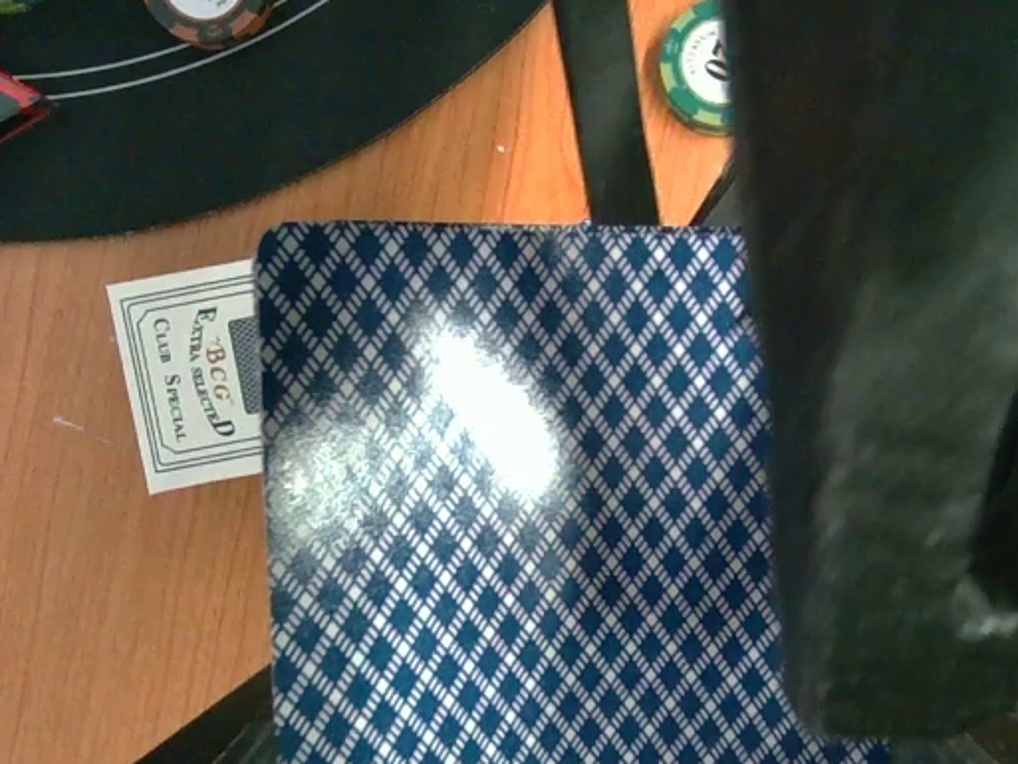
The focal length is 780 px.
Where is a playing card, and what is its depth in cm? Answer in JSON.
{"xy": [185, 324], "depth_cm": 23.3}
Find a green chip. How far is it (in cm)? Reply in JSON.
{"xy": [693, 54], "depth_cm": 24.1}
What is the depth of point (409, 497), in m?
0.072
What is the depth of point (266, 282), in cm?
6.7
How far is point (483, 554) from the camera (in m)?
0.074
